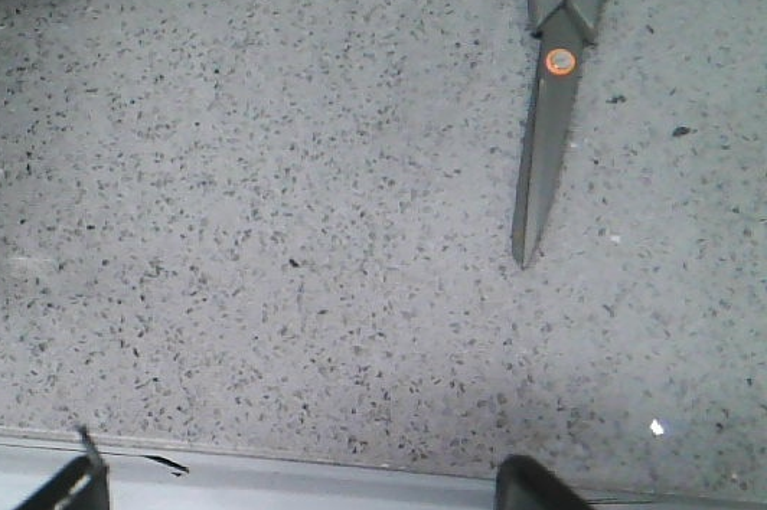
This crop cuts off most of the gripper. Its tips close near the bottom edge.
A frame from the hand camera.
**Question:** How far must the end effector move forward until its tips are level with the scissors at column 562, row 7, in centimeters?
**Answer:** about 19.8 cm

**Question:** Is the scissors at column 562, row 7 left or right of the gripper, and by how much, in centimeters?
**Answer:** right 9.9 cm

